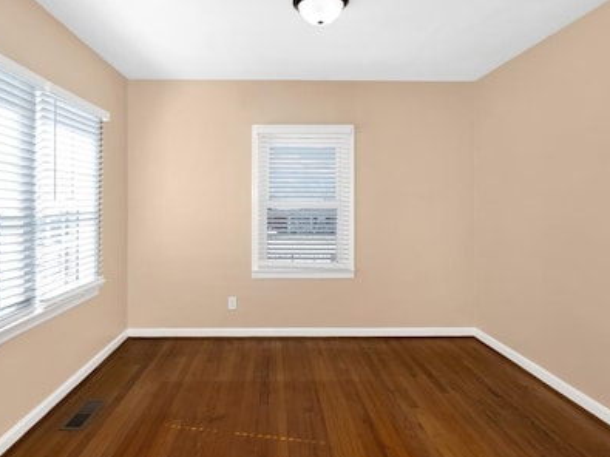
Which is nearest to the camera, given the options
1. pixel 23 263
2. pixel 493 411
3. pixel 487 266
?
pixel 23 263

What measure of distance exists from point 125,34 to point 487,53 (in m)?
2.90

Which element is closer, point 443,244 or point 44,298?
point 44,298

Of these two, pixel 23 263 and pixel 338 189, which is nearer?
pixel 23 263

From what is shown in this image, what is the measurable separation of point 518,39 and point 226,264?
3130 mm

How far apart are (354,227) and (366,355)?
3.91 ft

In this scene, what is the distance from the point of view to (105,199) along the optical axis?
317cm

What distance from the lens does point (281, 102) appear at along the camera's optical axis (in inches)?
144

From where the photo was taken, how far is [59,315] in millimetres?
2469

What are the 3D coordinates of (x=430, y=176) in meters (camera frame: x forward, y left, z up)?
(3.88, -1.24, 0.55)

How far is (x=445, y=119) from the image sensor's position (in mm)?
3860

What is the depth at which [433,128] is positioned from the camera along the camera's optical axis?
385 centimetres

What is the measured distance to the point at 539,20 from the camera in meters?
2.61

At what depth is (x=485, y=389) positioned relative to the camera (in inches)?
114

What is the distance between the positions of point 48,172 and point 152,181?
133 cm

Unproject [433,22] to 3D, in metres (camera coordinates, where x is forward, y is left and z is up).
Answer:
(2.58, -0.87, 1.44)

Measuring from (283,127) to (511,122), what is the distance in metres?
2.02

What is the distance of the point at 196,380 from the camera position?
9.36ft

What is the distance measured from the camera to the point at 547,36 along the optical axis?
286 centimetres

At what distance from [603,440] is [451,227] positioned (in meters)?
2.01

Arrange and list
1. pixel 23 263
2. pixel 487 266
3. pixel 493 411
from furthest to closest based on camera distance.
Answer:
pixel 487 266, pixel 493 411, pixel 23 263

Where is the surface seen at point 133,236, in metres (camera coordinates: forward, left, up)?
(3.61, 1.72, -0.07)

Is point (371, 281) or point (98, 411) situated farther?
point (371, 281)
